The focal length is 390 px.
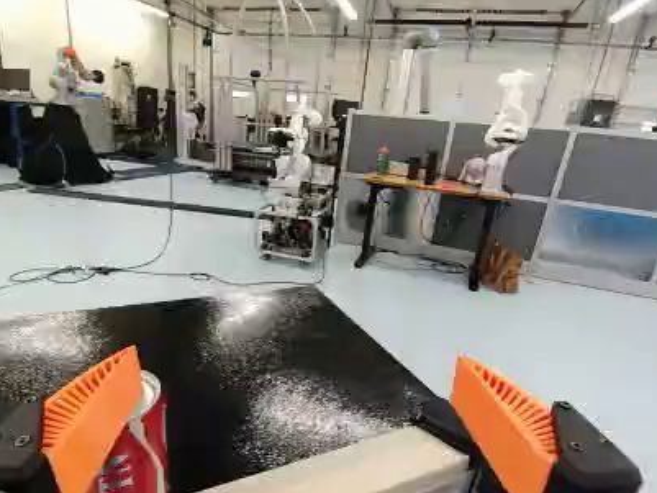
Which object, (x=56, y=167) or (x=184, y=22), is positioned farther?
(x=184, y=22)

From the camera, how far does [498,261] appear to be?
3171 millimetres

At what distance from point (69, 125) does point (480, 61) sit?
21.989 ft

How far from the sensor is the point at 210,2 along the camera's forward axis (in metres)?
7.84

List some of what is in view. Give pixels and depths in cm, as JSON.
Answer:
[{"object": "can", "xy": [133, 480], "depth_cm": 23.4}, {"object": "fridge", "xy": [244, 366], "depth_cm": 45.2}]

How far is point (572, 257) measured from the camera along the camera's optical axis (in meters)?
3.37

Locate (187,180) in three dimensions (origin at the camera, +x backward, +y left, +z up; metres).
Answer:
(-6.208, 2.239, 1.030)

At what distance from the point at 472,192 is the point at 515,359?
1333 millimetres

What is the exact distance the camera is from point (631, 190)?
3125 mm

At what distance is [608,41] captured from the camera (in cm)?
692.0

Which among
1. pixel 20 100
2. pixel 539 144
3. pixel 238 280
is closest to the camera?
pixel 238 280

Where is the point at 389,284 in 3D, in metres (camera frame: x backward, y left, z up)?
(-2.932, -0.446, -0.287)

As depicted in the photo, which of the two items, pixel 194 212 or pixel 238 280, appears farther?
pixel 194 212

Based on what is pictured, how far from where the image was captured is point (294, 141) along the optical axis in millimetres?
2863

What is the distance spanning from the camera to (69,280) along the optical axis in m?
2.37

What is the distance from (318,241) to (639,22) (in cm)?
712.5

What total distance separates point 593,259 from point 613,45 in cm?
553.8

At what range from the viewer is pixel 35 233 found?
10.356ft
